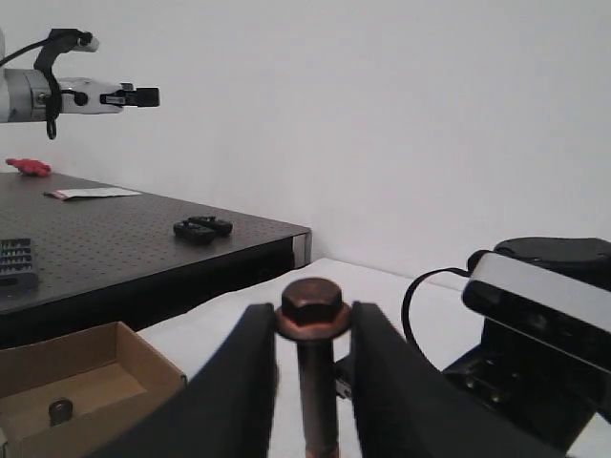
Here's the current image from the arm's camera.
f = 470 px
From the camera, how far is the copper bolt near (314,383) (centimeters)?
11.8 centimeters
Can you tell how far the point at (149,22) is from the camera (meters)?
1.240 meters
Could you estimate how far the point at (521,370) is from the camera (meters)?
0.233 meters
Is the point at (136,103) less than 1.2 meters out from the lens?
Yes
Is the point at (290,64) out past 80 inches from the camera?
No
